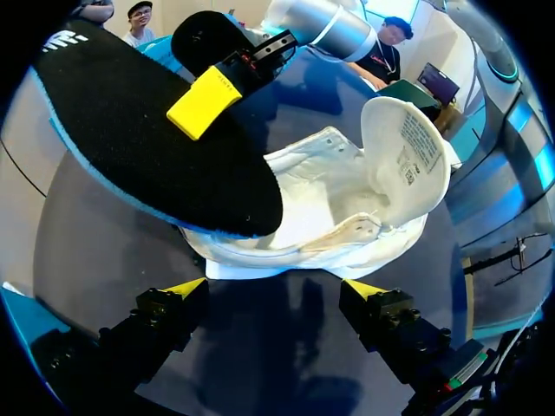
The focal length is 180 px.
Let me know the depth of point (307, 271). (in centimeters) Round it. roughly 19 cm
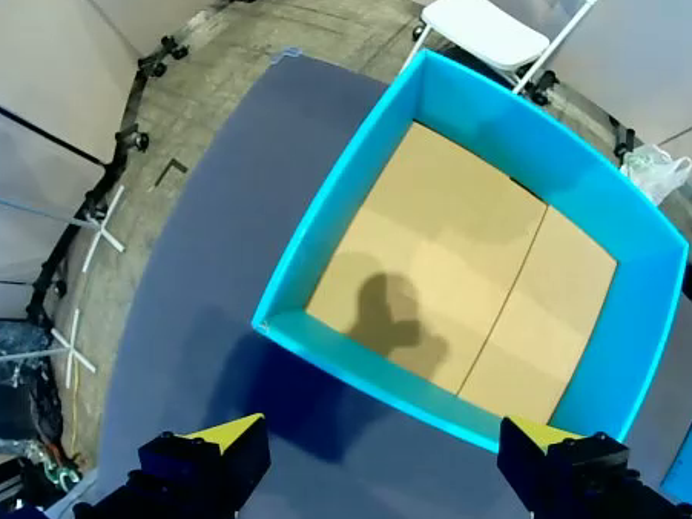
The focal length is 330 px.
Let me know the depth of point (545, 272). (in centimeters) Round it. roughly 36 cm
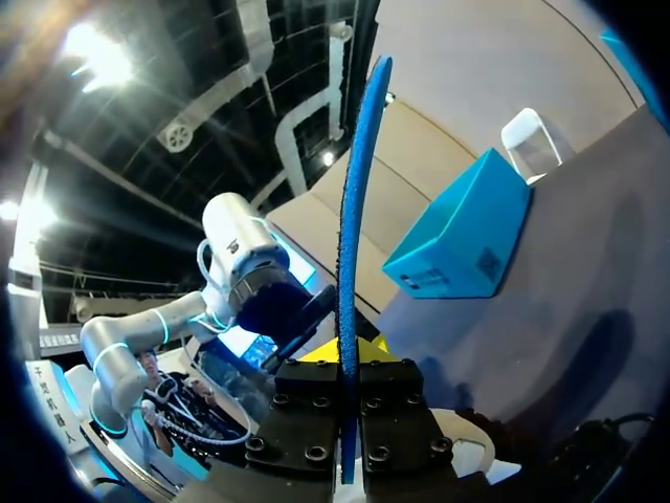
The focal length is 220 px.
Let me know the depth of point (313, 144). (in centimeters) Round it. roughly 535 cm
